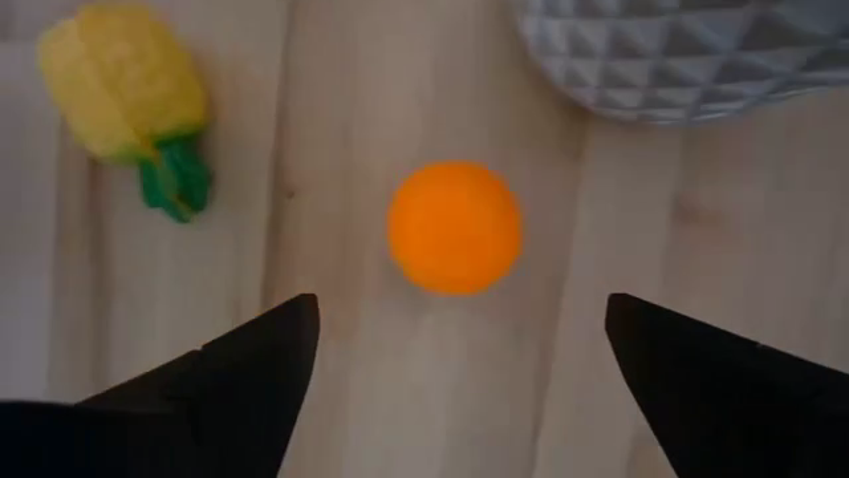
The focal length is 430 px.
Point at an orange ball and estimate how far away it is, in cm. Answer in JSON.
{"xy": [454, 226], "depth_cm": 15.4}
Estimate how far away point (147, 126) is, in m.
0.154
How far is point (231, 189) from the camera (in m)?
0.191
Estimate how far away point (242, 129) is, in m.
0.189
